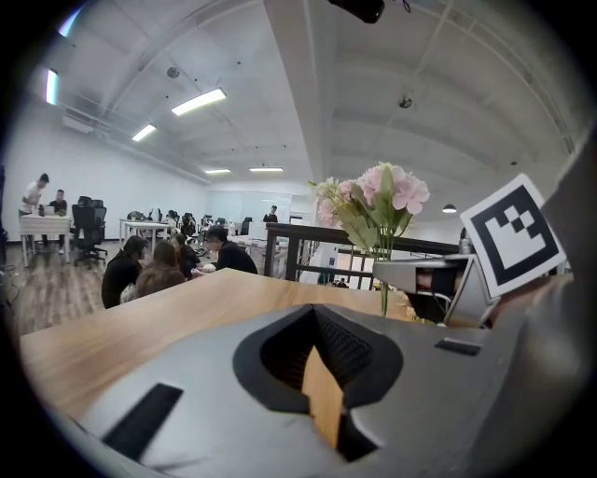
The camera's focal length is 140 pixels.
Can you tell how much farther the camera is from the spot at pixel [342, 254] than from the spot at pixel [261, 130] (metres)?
~4.00 meters

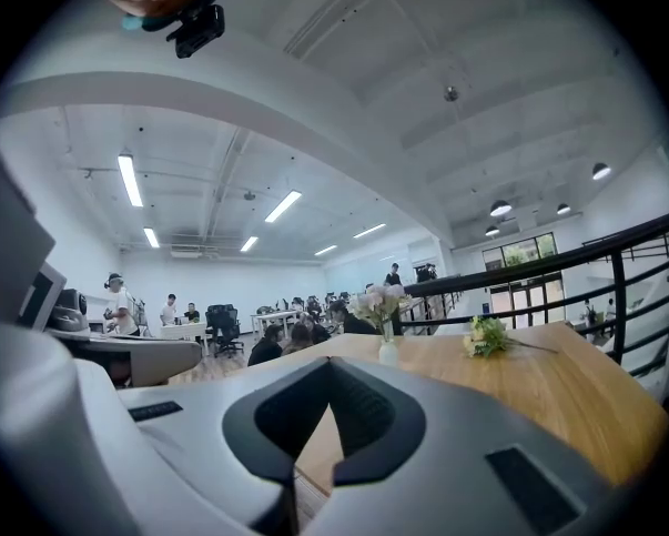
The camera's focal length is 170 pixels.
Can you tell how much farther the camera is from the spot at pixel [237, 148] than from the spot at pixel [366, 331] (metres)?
~0.31 meters

